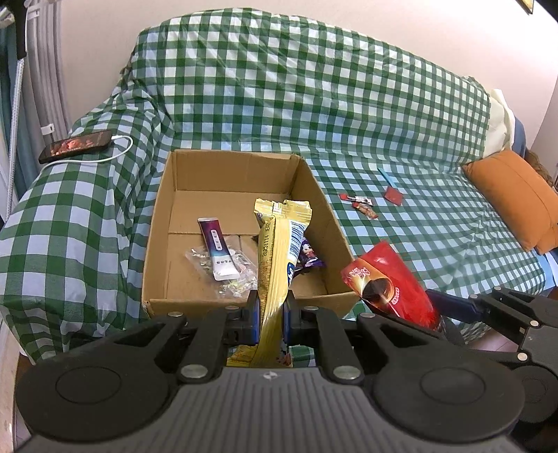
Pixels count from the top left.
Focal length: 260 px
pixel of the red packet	(x=394, y=195)
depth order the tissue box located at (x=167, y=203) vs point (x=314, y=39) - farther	No tissue box visible.
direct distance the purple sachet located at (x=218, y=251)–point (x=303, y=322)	345 mm.
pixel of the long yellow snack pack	(x=276, y=265)
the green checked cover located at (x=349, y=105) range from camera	760 mm.
